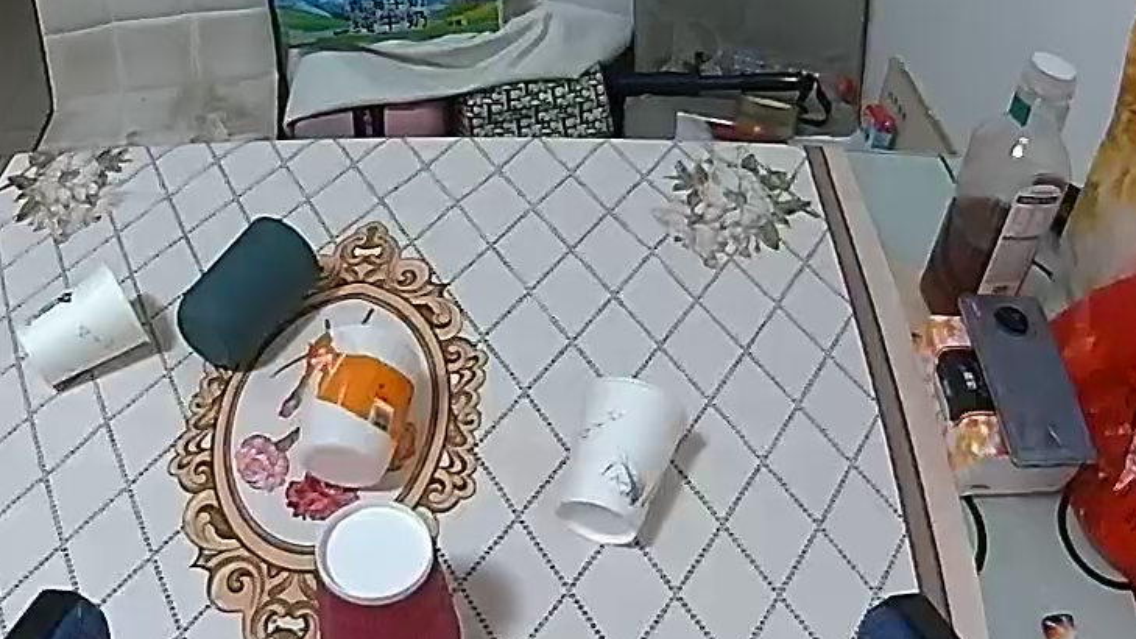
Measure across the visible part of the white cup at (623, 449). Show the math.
Real size: about 10.9 cm
Opposite edges: (594, 540), (646, 382)
Apparent size = sqrt((646 - 594)^2 + (540 - 382)^2) = 166 px
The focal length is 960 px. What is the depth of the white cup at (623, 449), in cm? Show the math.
Depth = focal length * real size / apparent size = 960 * 10.9 / 166 = 63.0 cm
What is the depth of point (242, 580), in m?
0.597
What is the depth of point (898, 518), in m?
0.608
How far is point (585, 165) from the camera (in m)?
0.869
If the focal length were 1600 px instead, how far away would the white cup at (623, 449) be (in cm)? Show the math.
Depth = focal length * real size / apparent size = 1600 * 10.9 / 166 = 105.1 cm
